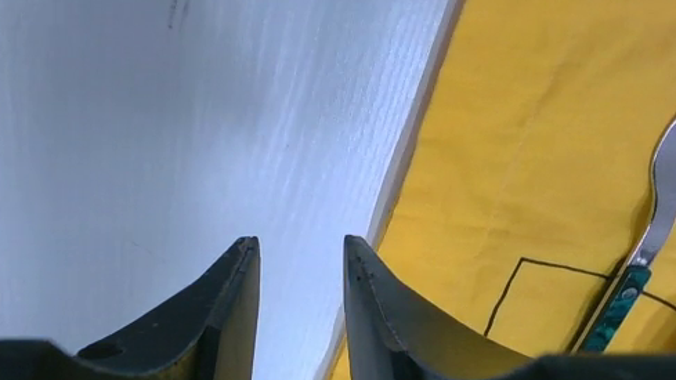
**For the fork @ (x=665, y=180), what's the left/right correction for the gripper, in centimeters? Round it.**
right 14 centimeters

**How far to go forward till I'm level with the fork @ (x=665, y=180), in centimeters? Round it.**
approx. 6 centimeters

